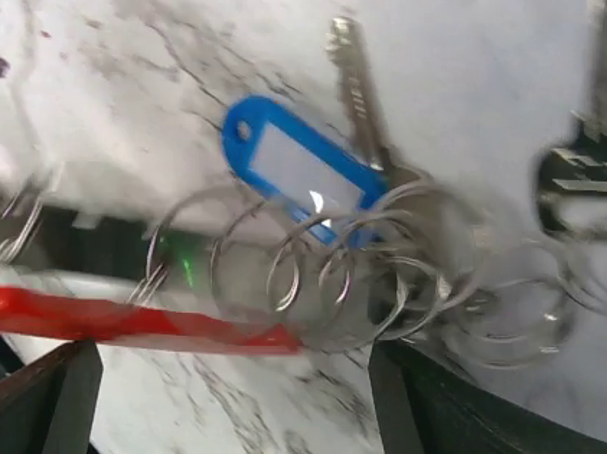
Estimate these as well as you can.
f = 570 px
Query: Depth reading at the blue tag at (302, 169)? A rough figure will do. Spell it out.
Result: fourteen centimetres
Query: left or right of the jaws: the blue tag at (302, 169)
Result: right
